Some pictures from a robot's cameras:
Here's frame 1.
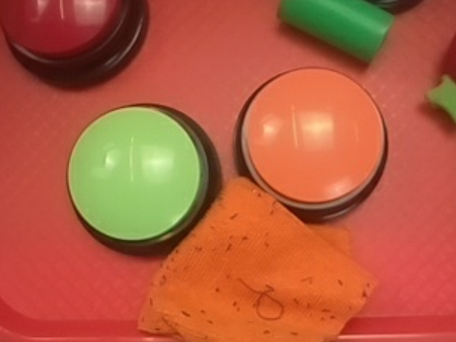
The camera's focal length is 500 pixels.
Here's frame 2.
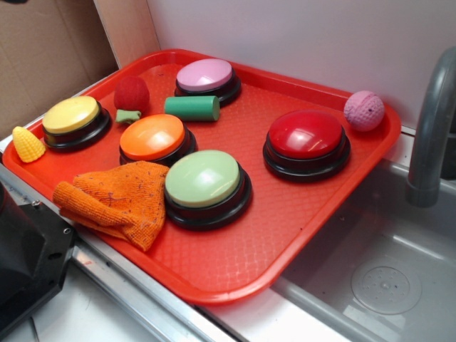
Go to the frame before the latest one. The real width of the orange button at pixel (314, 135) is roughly 8.2 centimetres.
